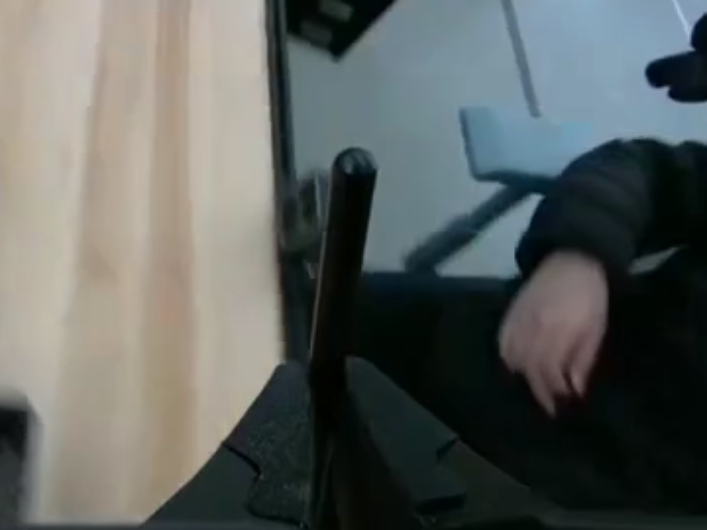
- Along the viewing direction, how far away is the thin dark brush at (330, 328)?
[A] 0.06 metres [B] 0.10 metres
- B
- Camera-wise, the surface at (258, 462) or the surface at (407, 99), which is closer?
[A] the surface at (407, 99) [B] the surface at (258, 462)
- B
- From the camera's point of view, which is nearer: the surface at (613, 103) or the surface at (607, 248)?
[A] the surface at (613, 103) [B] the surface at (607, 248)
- B
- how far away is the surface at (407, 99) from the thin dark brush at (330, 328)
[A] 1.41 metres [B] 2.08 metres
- B
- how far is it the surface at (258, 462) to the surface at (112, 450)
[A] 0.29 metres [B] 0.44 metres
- A
